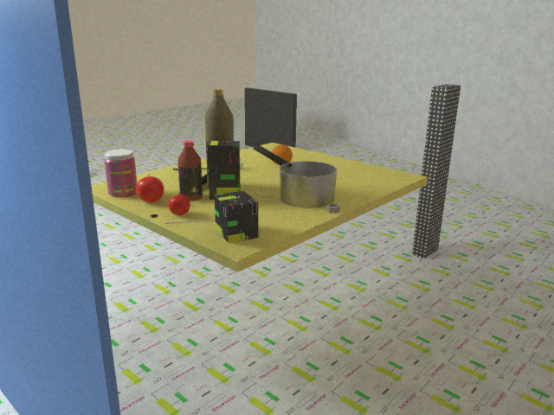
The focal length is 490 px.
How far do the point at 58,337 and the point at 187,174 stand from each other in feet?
1.930

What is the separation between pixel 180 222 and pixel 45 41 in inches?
25.95

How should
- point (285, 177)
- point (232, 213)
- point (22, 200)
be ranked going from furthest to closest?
point (285, 177) → point (232, 213) → point (22, 200)

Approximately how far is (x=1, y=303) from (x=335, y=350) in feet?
3.567

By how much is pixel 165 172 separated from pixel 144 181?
33.3cm

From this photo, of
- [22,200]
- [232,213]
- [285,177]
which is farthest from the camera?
[285,177]

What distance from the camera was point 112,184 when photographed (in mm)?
1474

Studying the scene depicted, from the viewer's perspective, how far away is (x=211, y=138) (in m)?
1.503

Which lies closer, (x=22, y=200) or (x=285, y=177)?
(x=22, y=200)

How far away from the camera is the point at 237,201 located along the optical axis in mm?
1192

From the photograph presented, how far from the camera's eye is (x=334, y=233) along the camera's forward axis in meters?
2.766

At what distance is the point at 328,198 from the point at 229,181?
296mm

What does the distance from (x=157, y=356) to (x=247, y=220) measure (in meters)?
0.805

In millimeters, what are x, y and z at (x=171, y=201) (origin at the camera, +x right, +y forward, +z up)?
(-286, 1336, 18)

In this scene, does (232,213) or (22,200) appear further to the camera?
(232,213)

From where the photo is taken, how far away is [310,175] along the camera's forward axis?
1558 mm

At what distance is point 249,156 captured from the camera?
197.2cm

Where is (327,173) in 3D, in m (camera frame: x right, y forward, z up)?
(0.156, 1.525, 0.106)

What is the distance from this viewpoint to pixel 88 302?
864 millimetres

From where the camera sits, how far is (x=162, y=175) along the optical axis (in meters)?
1.707

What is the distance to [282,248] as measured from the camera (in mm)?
1215

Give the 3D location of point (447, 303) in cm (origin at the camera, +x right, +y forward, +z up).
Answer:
(71.8, 208.1, -40.5)
